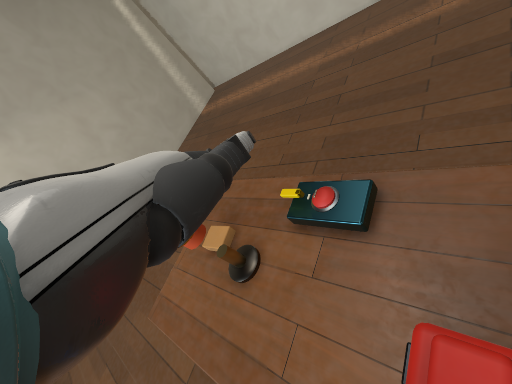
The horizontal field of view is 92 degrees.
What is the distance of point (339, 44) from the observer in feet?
10.07

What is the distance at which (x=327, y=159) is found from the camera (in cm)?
212.7

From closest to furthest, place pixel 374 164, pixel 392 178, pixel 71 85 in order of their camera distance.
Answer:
1. pixel 392 178
2. pixel 374 164
3. pixel 71 85

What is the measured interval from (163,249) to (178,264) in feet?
4.26

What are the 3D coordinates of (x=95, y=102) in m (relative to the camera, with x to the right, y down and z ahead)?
(-2.488, -1.387, 3.839)

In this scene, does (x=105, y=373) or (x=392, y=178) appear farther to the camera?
(x=105, y=373)

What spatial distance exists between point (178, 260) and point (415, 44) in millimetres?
2647

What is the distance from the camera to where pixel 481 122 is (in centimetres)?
148.8

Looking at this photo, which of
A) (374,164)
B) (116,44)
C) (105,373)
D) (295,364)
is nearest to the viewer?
(295,364)

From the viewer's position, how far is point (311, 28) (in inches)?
142.71

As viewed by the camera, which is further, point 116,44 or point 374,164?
point 116,44

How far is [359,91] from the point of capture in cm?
234.7

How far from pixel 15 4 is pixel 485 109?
5212 mm

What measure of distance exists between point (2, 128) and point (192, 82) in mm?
3035

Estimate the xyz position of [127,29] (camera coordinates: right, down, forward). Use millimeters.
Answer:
(-2159, -2730, 4161)

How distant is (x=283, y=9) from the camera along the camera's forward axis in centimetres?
354.5

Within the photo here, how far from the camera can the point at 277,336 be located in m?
0.74

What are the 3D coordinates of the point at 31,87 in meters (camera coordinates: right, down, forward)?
(-3.015, -1.403, 3.326)

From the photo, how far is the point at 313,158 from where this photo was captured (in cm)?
224.5

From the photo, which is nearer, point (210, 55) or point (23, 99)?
point (23, 99)

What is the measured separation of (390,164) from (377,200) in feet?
3.65

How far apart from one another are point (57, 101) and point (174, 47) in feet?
7.54

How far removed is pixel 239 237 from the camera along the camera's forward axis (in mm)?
1093
